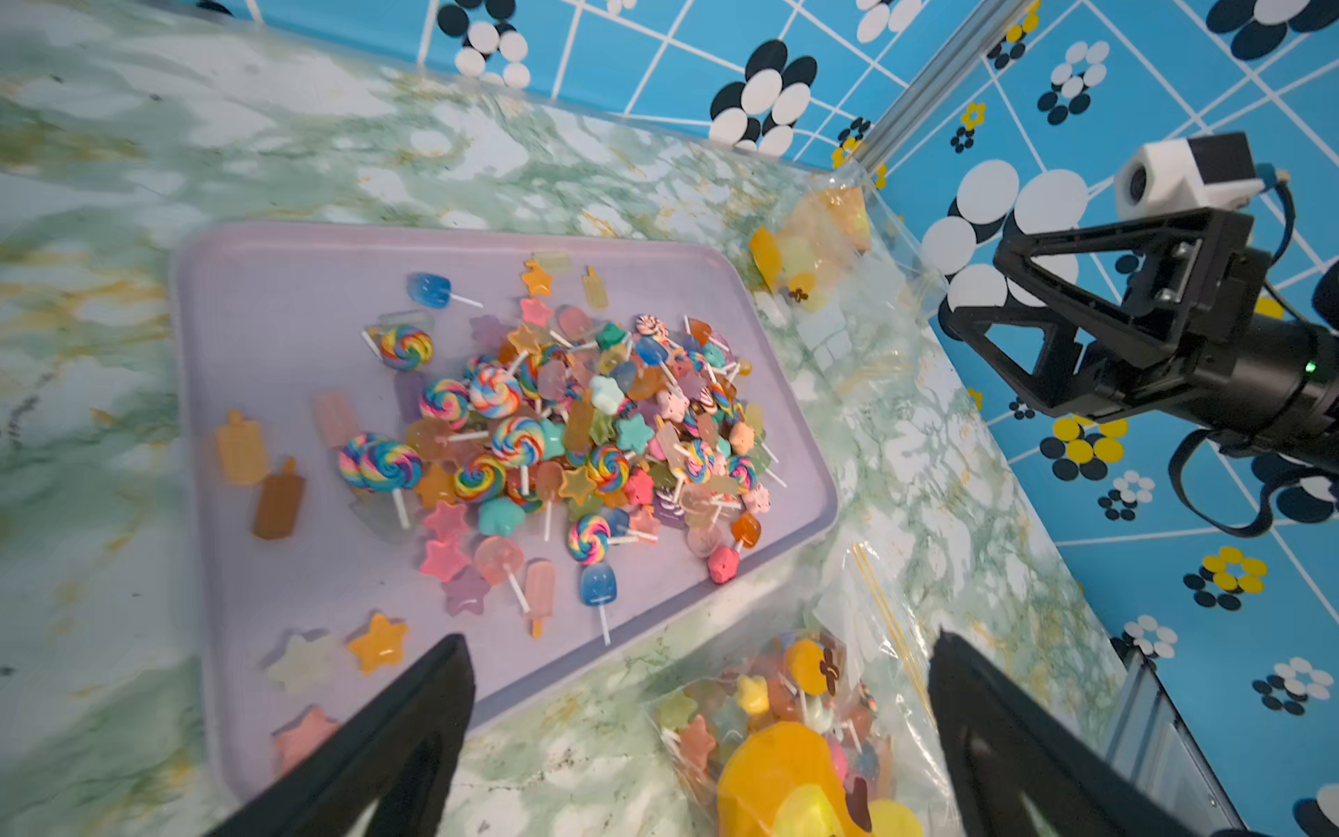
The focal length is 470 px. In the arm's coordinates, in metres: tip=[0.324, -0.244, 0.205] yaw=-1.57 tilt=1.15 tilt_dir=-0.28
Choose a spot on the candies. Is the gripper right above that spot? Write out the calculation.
Candies: pixel (565, 449)
Where the gripper would land: (492, 703)
Error right in the image ≈ 0.010 m
Error up in the image ≈ 0.120 m
Image right, in the arm's axes = (cos(yaw), sin(yaw)) = (cos(-1.57), sin(-1.57)) = (0.001, -1.000)
Image up, in the arm's axes = (-sin(yaw), cos(yaw)) = (1.000, 0.001)
Move = error right * image right + error up * image up = 0.010 * (0.001, -1.000) + 0.120 * (1.000, 0.001) = (0.120, -0.010) m
New position = tip + move = (0.324, -0.244) + (0.120, -0.010) = (0.444, -0.254) m
Length of the move = sqrt(0.120^2 + (-0.010)^2) = 0.120 m
Lined up (within 0.02 m)? 0.120 >= 0.02, so no
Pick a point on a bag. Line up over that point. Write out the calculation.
Bag: pixel (796, 725)
Where the gripper would land: (492, 703)
Error right in the image ≈ 0.158 m
Error up in the image ≈ -0.008 m
Image right, in the arm's axes = (cos(yaw), sin(yaw)) = (cos(-1.57), sin(-1.57)) = (0.001, -1.000)
Image up, in the arm's axes = (-sin(yaw), cos(yaw)) = (1.000, 0.001)
Move = error right * image right + error up * image up = 0.158 * (0.001, -1.000) + (-0.008) * (1.000, 0.001) = (-0.008, -0.158) m
New position = tip + move = (0.324, -0.244) + (-0.008, -0.158) = (0.316, -0.402) m
Length of the move = sqrt((-0.008)^2 + (-0.158)^2) = 0.158 m
Already lined up (within 0.02 m)? 0.158 >= 0.02, so no
